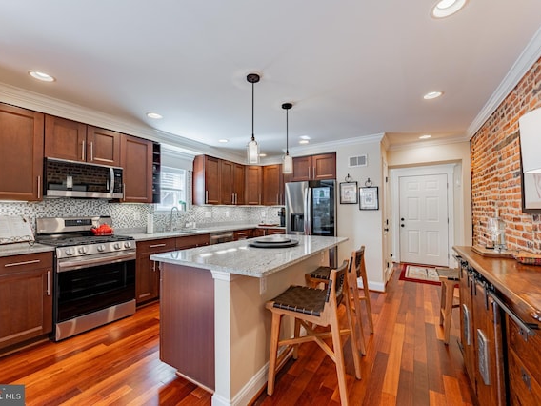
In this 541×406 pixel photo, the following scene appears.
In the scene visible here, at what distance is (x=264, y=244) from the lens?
90.8 inches

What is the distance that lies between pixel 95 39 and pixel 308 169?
3524 millimetres

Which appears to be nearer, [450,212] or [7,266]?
[7,266]

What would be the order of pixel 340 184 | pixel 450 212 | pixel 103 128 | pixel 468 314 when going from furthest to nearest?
pixel 450 212
pixel 340 184
pixel 103 128
pixel 468 314

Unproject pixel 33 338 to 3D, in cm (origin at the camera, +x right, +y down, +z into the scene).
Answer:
(-218, 125, 232)

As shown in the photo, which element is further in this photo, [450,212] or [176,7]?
[450,212]

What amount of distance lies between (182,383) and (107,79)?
2540mm

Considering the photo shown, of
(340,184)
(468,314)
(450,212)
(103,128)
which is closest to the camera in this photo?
(468,314)

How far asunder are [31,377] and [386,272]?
4488 mm

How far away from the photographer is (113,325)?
2.75 meters

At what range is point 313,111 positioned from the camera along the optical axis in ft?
10.0

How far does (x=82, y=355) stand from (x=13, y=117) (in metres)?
2.27

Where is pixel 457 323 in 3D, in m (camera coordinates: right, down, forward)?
(1.99, 1.28, 2.81)

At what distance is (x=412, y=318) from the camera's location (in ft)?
9.81

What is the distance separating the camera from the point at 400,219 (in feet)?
19.2

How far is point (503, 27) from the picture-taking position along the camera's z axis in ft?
5.49

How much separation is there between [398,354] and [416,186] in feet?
14.0

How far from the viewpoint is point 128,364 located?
80.7 inches

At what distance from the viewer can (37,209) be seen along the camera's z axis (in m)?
2.71

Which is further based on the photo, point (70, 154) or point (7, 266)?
point (70, 154)

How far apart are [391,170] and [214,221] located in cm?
403

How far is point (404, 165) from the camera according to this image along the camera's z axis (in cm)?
471

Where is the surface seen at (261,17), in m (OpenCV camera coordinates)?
(-0.06, -1.11, 1.54)
